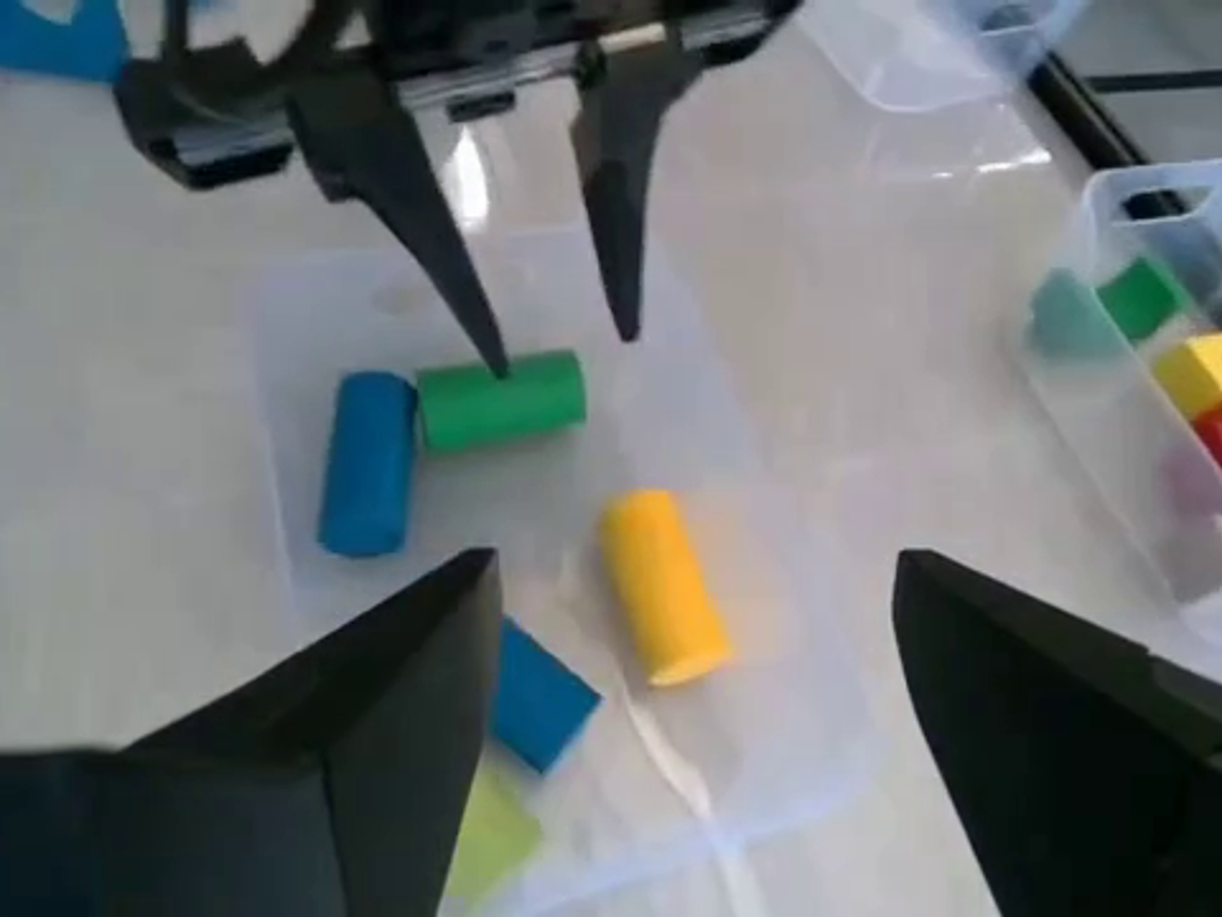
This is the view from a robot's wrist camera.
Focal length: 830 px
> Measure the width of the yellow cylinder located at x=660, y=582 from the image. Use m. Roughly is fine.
approximately 0.03 m
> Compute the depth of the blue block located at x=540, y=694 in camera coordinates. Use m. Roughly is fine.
approximately 0.25 m
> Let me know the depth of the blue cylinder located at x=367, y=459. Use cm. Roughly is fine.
approximately 28 cm
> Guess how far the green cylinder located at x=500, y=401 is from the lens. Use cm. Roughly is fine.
approximately 30 cm
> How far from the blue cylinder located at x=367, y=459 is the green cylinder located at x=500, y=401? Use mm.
approximately 51 mm
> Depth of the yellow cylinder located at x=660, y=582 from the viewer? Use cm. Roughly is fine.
approximately 27 cm
